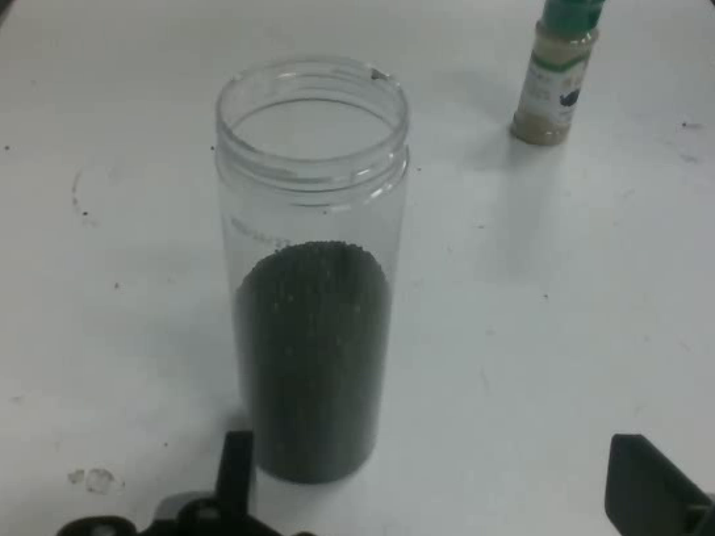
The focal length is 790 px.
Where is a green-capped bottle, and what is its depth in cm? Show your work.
Pixel: (560, 67)
Opposite edges: (529, 61), (584, 74)
Size in pixels = sqrt((584 - 529)**2 + (74 - 61)**2) = 57 px
True size ~ 3.5 cm
Depth = focal length * true size / size in pixels = 790 * 3.5 / 57 = 48.5 cm
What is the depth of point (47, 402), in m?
0.394
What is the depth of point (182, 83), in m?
0.600
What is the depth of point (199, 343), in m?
0.421
